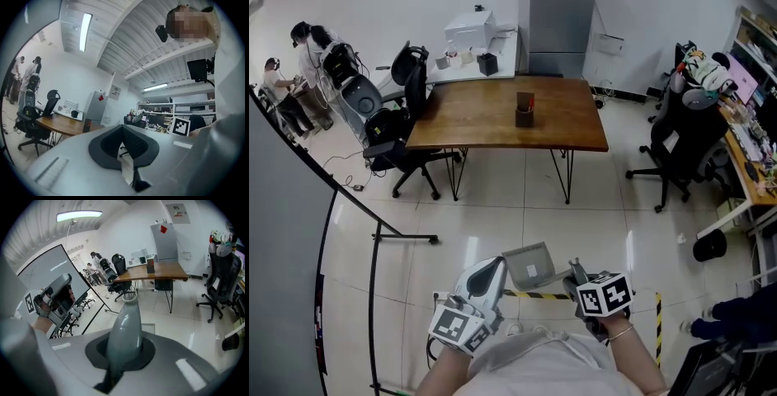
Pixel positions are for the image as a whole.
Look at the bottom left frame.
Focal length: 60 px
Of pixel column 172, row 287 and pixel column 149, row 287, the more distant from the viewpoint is pixel column 149, row 287.
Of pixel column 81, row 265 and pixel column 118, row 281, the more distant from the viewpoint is pixel column 81, row 265.
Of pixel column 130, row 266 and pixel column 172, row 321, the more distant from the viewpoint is pixel column 130, row 266.
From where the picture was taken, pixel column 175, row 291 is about 45.3 in away.
